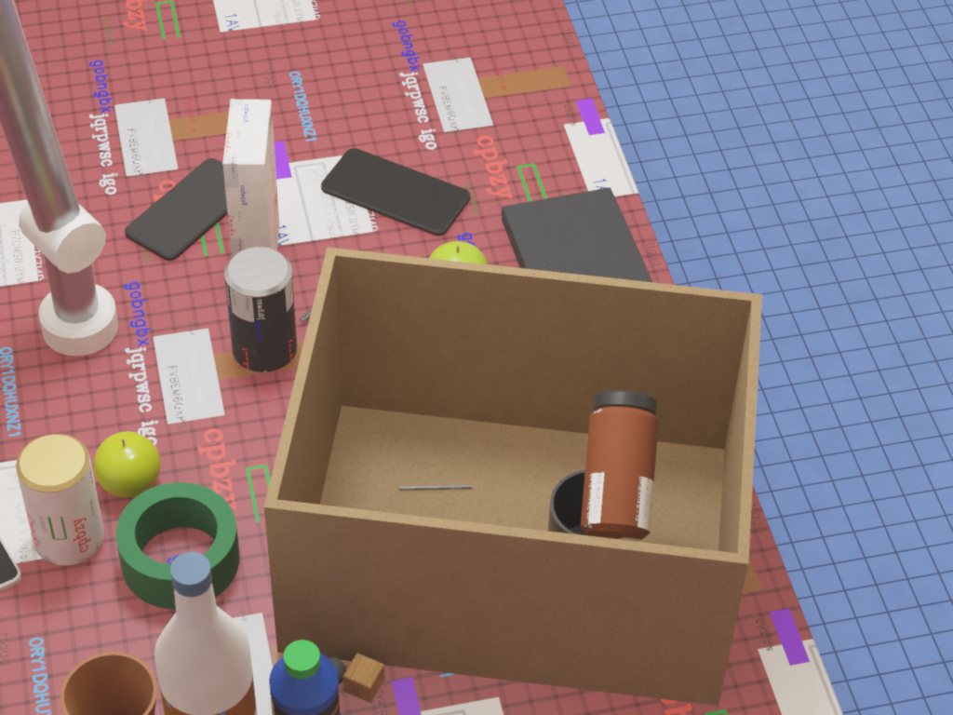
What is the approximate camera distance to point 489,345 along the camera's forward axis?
1964mm

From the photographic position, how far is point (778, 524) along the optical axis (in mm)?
2858

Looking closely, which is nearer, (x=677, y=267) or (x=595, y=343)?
(x=595, y=343)

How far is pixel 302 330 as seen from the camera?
2128 mm

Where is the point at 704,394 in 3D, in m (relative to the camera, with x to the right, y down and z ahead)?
(0.217, 0.035, 1.977)

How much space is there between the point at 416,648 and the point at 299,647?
0.470ft

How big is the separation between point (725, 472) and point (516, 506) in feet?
0.66

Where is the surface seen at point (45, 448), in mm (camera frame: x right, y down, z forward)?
(-389, 82, 1867)

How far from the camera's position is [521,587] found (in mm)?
1748

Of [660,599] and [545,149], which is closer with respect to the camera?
[660,599]

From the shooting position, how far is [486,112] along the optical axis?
2.35 metres

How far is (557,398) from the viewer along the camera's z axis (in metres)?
2.01

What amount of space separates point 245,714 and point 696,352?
21.66 inches

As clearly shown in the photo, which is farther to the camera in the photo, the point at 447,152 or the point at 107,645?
the point at 447,152

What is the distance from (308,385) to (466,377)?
0.752ft

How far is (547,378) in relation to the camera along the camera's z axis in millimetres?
1989

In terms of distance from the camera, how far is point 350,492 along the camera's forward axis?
1.99 meters

